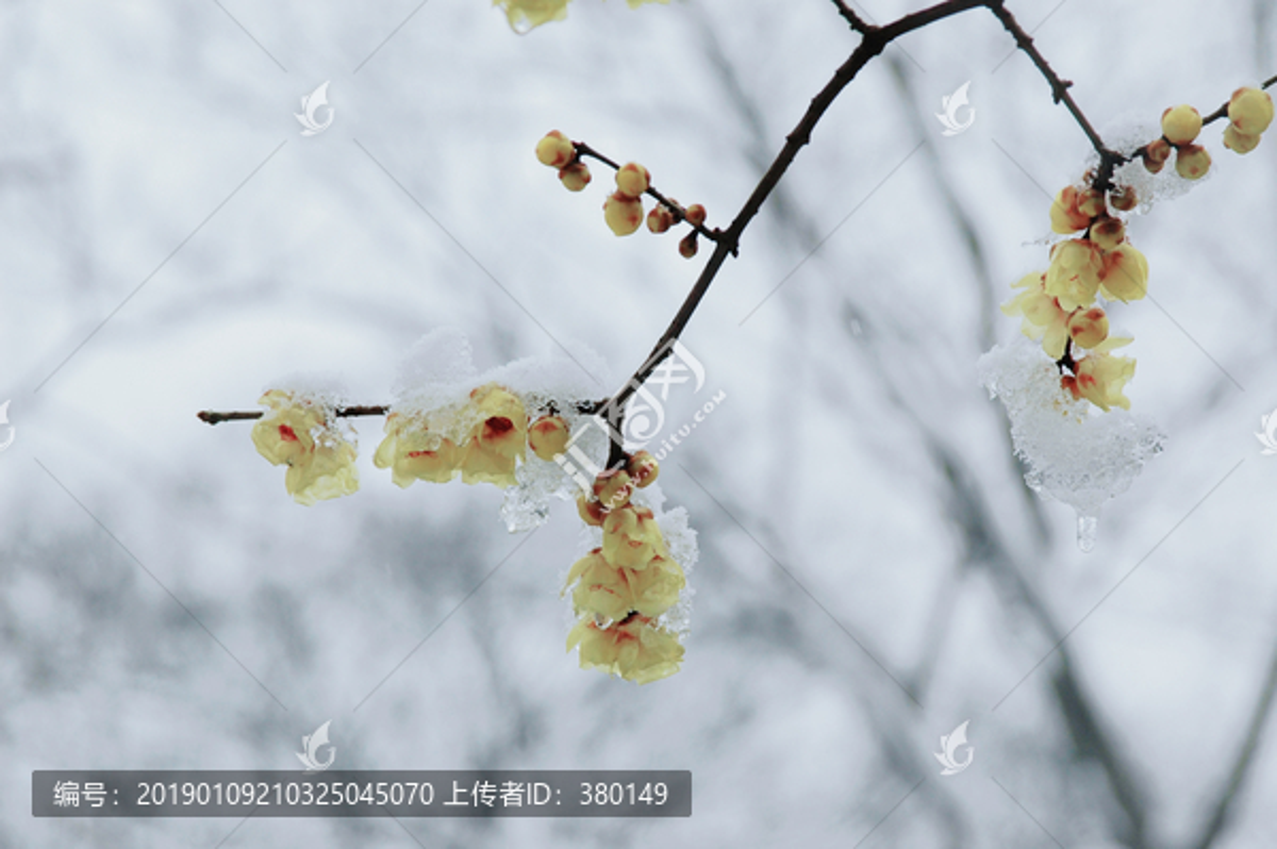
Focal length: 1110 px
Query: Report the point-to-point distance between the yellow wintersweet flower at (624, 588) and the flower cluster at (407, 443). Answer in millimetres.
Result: 53 mm
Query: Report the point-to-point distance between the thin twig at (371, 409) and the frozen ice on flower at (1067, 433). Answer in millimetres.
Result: 161 mm
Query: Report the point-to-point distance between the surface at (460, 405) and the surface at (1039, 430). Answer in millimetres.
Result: 140 mm
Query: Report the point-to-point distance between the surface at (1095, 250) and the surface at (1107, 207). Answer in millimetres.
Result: 9 mm
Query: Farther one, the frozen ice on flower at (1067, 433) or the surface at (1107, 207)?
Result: the frozen ice on flower at (1067, 433)
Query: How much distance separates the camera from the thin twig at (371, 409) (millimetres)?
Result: 235 mm
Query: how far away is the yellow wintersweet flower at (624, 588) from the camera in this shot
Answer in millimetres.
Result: 224 mm
